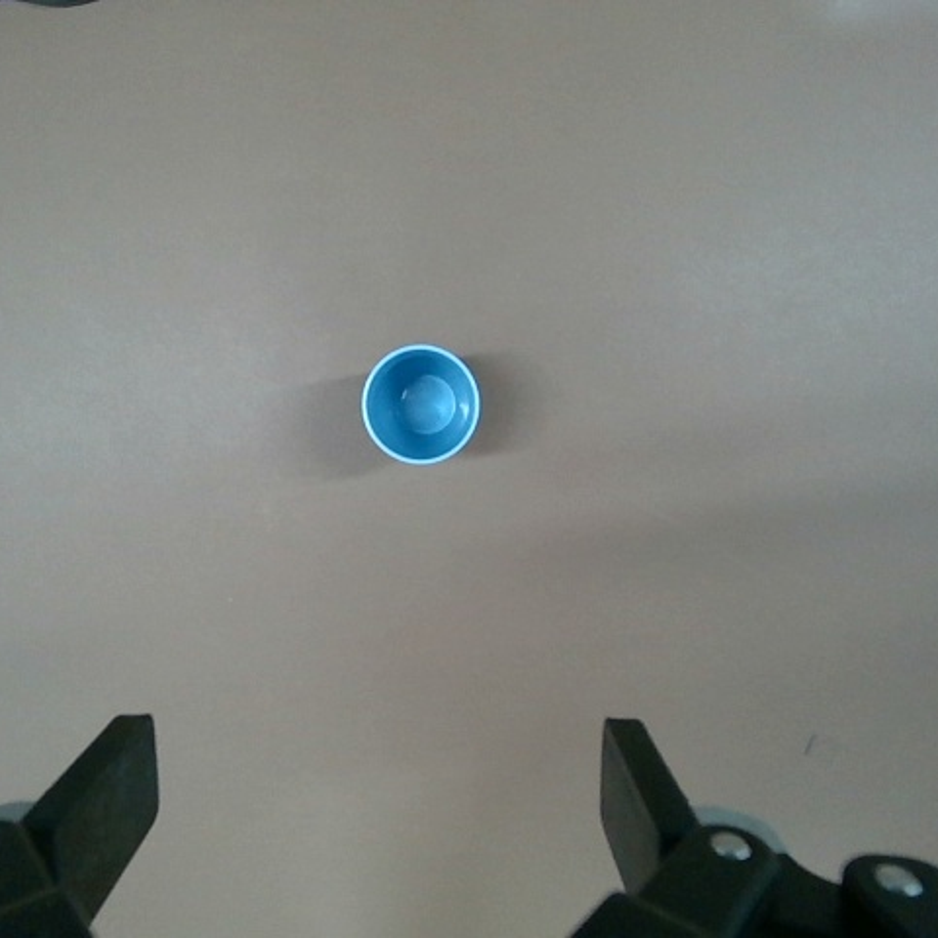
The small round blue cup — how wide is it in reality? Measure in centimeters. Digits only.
8.7

